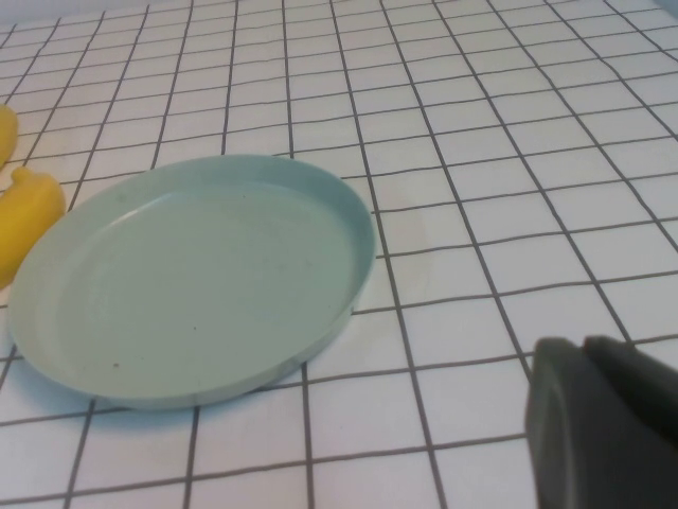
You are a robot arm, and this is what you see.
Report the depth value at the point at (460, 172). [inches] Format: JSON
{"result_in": 15.9}
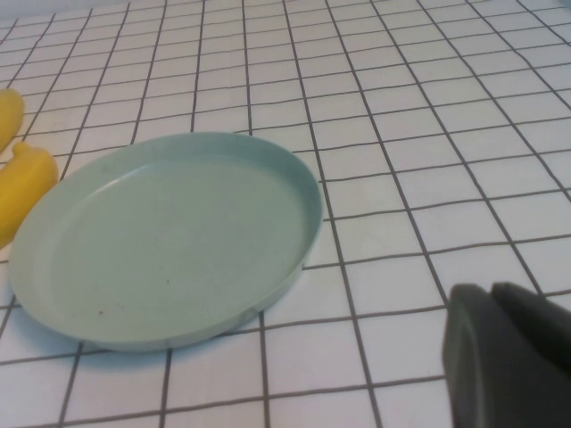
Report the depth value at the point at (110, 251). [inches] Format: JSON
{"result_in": 13.5}
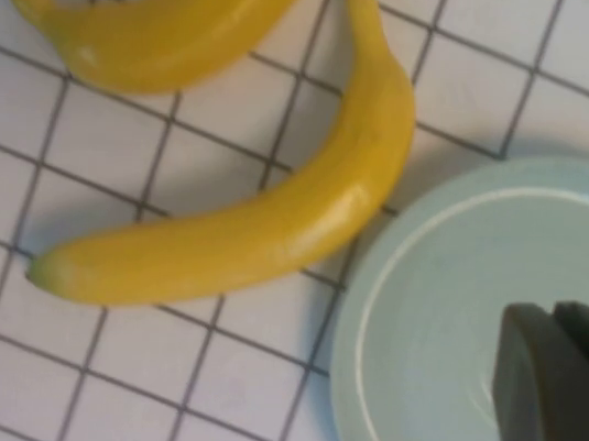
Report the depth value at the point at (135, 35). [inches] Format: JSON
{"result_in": 10.9}
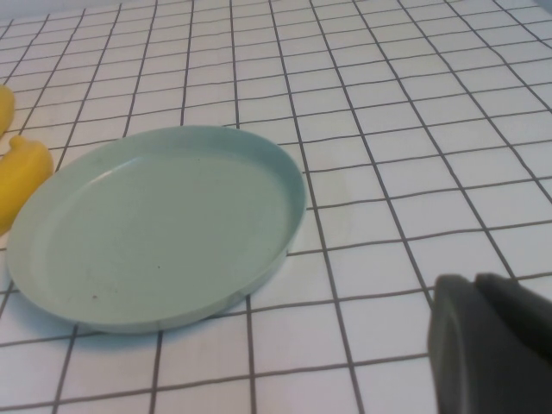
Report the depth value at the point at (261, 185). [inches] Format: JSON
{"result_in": 14.5}
